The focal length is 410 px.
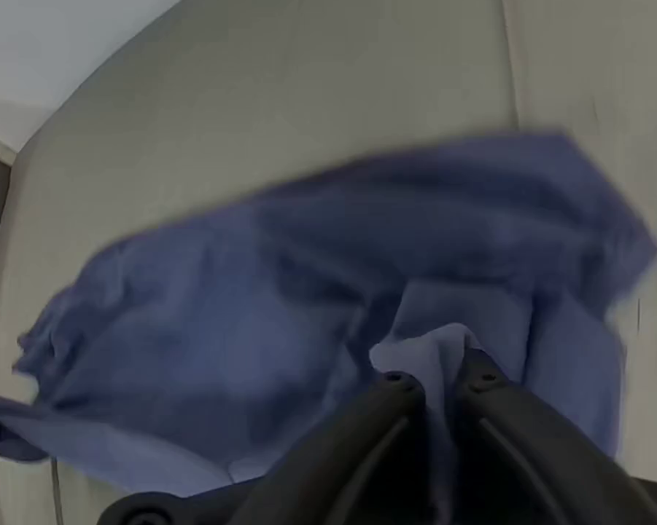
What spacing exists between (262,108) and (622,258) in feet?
0.970

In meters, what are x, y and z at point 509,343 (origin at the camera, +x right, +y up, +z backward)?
(0.072, -0.036, -0.160)

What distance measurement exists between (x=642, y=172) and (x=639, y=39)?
0.323 ft

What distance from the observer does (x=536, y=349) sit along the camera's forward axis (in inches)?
6.08

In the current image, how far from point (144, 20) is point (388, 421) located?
2.618 feet

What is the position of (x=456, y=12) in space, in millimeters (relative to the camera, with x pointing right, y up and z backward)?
(89, 187, -260)

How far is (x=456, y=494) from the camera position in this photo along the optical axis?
9.1cm

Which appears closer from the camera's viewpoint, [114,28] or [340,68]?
[340,68]

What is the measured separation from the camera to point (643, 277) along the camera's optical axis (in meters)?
0.157

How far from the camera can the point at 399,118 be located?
0.259 metres

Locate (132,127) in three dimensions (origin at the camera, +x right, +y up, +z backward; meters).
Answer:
(-0.254, 0.154, -0.476)

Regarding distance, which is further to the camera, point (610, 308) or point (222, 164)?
point (222, 164)

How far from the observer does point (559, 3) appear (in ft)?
0.704

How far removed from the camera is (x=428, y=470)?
92 mm

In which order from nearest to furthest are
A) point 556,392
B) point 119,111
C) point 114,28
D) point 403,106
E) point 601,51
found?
point 556,392
point 601,51
point 403,106
point 119,111
point 114,28

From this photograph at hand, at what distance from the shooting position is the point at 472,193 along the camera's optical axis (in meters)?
0.202

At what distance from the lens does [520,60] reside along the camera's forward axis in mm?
221

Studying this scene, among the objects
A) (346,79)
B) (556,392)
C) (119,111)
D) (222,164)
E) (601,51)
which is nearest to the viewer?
(556,392)

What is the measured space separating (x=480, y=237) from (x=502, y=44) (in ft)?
0.485

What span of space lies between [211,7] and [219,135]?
261 mm

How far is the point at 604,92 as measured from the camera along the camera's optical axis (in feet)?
0.610

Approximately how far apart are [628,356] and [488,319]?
0.071 metres

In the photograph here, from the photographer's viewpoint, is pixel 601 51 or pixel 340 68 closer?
pixel 601 51
